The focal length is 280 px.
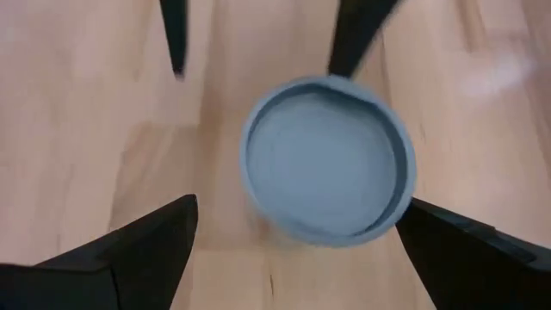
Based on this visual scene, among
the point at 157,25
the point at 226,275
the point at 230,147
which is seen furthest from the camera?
the point at 157,25

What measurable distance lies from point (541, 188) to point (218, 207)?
230mm

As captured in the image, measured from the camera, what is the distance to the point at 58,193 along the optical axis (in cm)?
16.6

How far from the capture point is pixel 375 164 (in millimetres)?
91

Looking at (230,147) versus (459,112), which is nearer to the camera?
(230,147)

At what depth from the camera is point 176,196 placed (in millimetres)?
173

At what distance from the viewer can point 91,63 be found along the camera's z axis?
19.5 cm

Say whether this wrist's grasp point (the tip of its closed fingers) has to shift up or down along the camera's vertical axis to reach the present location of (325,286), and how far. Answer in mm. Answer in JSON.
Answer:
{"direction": "down", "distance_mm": 61}

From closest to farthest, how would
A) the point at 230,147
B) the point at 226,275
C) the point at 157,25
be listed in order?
the point at 226,275, the point at 230,147, the point at 157,25

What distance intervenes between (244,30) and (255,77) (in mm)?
43

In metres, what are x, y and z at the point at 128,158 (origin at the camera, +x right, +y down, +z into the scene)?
(-0.093, 0.002, 0.177)

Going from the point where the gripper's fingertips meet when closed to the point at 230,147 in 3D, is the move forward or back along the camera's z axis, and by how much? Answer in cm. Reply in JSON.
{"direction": "forward", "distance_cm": 7.7}

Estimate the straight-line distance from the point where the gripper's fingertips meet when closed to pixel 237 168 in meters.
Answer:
0.081

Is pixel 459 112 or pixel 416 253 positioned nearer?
pixel 416 253

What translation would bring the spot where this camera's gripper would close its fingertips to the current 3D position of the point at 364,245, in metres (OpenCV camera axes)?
(0.048, 0.039, 0.069)

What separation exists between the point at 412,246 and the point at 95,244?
0.095 meters

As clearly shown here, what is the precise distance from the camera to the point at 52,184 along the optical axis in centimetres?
16.8

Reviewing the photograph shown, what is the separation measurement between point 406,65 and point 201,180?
0.593ft

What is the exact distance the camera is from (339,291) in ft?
0.555

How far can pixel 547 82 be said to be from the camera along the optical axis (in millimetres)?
229

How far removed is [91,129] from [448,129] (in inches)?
9.86

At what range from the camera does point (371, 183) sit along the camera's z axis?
0.296ft

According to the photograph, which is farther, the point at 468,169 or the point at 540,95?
the point at 540,95

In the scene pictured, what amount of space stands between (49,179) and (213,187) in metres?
0.099

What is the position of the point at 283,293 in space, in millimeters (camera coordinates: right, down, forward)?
(6, 81, 165)

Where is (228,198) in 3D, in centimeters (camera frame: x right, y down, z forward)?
(-2.9, 2.6, 17.6)

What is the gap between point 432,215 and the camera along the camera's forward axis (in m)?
0.084
